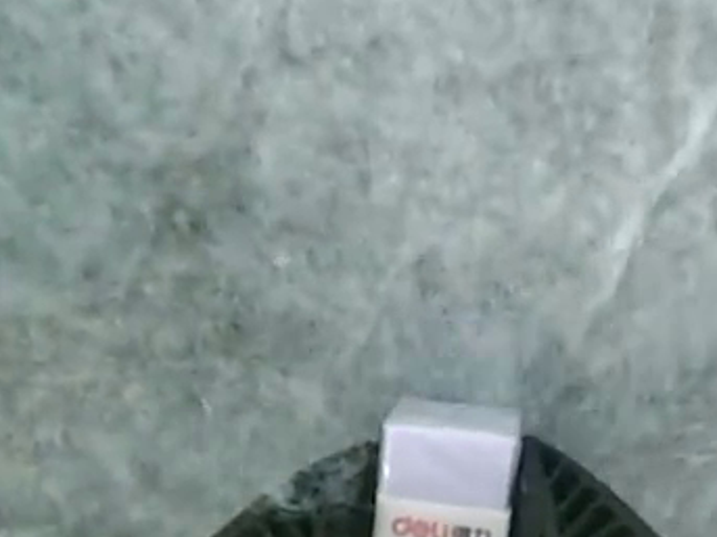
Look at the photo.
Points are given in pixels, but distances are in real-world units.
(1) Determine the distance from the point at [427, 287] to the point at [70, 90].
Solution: About 2.4 inches
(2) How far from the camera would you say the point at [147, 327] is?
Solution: About 6.0 inches
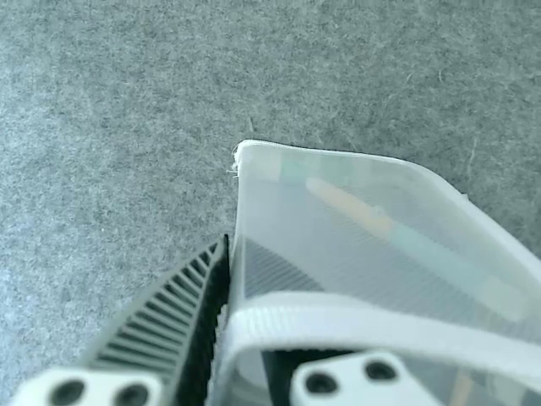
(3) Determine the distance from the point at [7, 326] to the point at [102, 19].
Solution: About 9.8 inches
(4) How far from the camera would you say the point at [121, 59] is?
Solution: About 12.2 inches
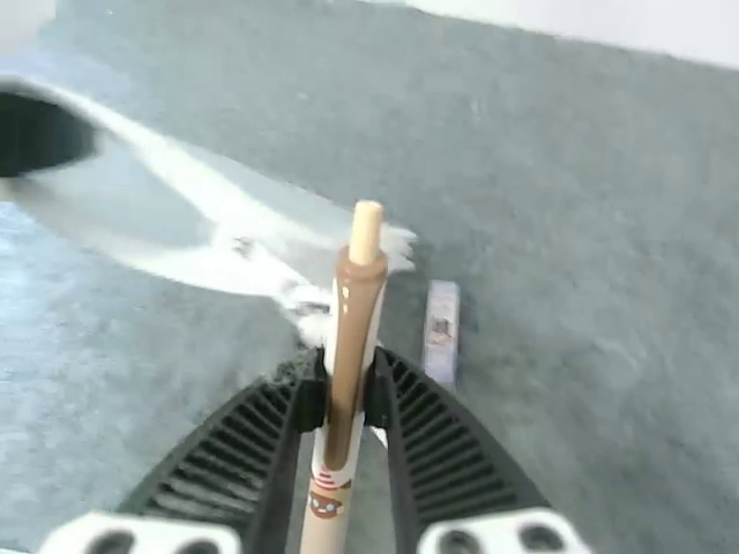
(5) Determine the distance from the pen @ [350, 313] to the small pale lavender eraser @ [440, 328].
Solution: About 8.3 inches
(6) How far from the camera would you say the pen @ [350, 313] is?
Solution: About 4.5 inches
